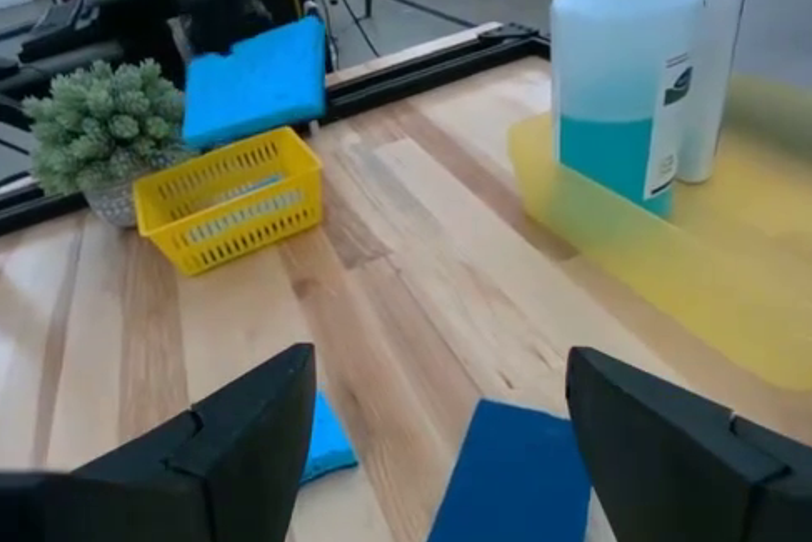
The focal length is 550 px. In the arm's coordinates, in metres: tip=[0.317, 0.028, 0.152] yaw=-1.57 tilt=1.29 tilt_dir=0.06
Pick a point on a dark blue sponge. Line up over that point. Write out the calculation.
Dark blue sponge: pixel (509, 492)
Spot straight below the gripper: below the image
Offset right in the image: about 0.011 m
Offset up in the image: about 0.062 m
Image right, in the arm's axes = (cos(yaw), sin(yaw)) = (cos(-1.57), sin(-1.57)) = (0.001, -1.000)
Image up, in the arm's axes = (-sin(yaw), cos(yaw)) = (1.000, 0.001)
Move = offset right * image right + offset up * image up = 0.011 * (0.001, -1.000) + 0.062 * (1.000, 0.001) = (0.062, -0.011) m
Goal = tip + move = (0.317, 0.028) + (0.062, -0.011) = (0.379, 0.017) m
Distance to move = sqrt(0.062^2 + (-0.011)^2) = 0.063 m
Already lined up (within 0.02 m)? 0.063 >= 0.02, so no
